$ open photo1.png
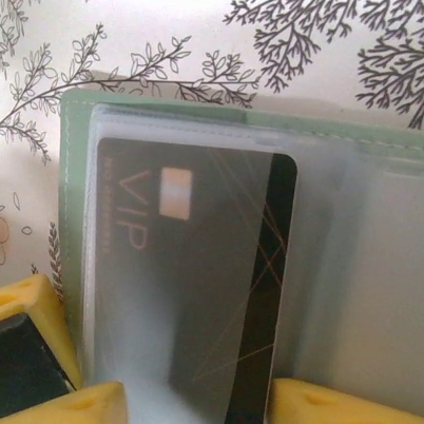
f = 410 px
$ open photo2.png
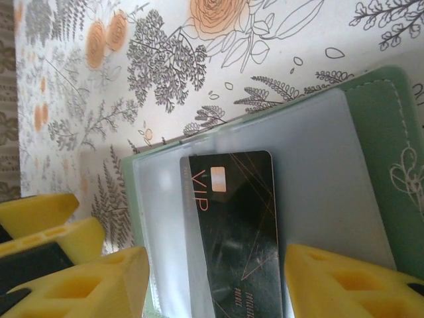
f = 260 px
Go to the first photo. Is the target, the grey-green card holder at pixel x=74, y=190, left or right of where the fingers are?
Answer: Left.
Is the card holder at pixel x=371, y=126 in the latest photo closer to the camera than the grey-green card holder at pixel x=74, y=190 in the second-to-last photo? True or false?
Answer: True.
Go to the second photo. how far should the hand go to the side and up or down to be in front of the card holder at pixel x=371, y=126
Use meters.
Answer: Right 0.048 m; up 0.047 m.
